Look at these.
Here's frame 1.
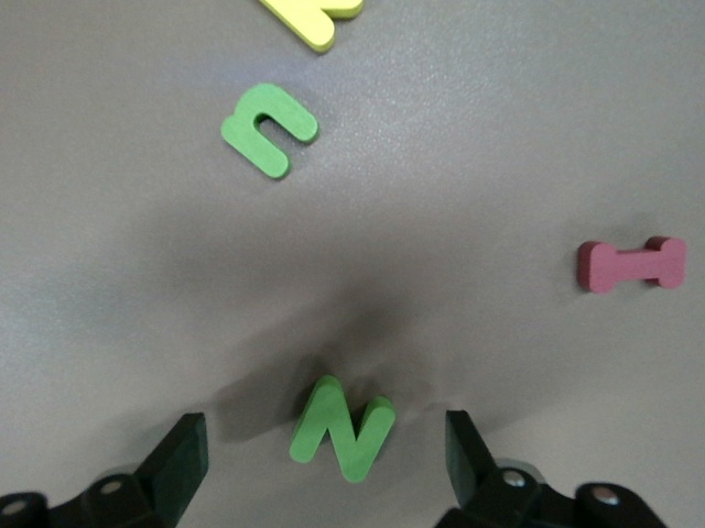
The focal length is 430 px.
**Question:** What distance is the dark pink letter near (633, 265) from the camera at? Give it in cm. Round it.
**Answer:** It's 14 cm away.

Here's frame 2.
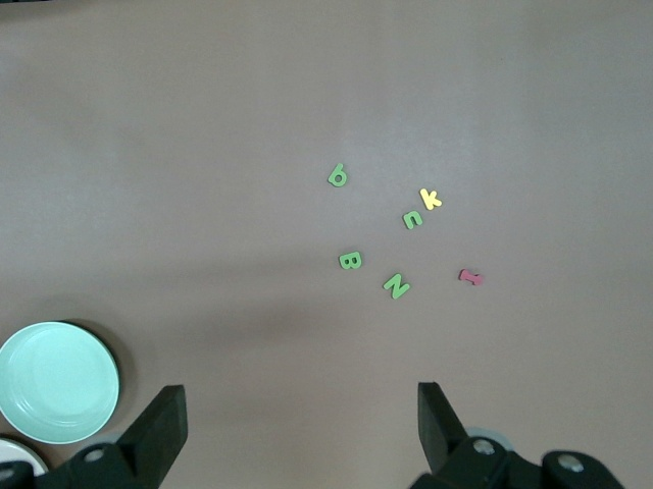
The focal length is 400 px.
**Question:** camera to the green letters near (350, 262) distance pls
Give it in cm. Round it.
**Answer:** That's 61 cm.

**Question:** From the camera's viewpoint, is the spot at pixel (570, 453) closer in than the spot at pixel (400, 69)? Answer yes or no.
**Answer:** Yes.

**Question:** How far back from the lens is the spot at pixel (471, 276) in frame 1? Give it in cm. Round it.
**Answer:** Around 15 cm.

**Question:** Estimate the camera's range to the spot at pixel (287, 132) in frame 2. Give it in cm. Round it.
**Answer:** About 59 cm from the camera.

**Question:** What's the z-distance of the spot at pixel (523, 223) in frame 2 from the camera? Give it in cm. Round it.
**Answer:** That's 60 cm.

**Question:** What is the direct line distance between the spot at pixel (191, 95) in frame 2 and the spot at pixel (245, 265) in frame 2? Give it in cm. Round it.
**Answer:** Around 27 cm, point to point.

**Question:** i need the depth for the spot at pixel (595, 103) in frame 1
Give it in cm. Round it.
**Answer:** About 14 cm from the camera.

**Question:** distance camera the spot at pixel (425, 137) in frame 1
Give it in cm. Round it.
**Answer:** Estimated at 14 cm.

